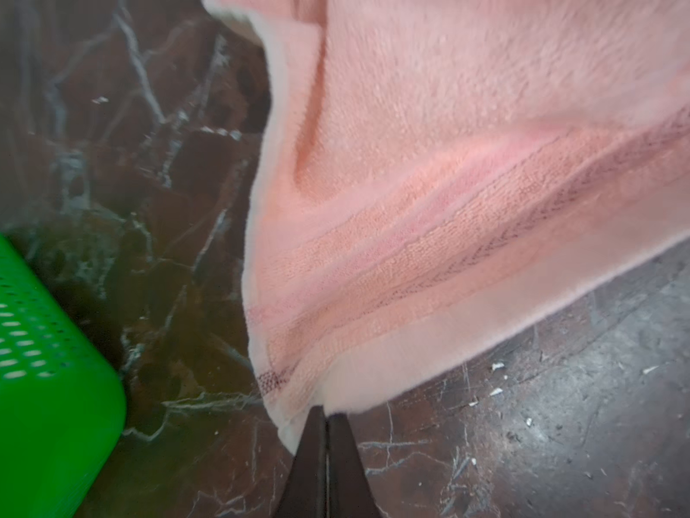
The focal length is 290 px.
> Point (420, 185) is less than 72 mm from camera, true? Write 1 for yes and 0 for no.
0
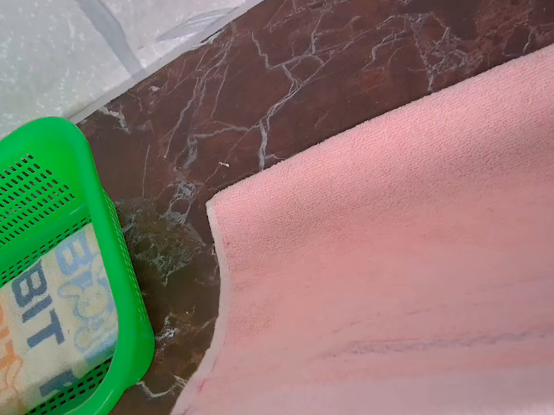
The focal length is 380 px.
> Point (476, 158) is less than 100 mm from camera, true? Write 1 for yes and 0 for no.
0
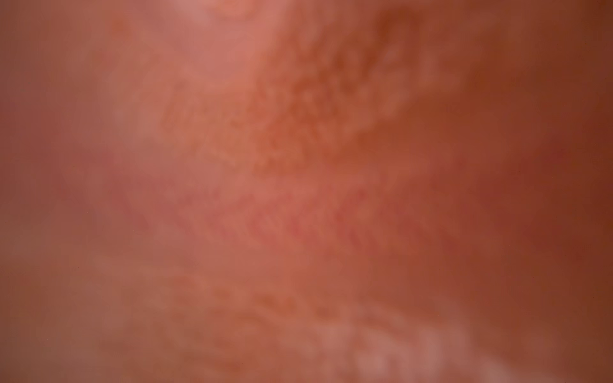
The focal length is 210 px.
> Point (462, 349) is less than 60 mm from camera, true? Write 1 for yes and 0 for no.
1
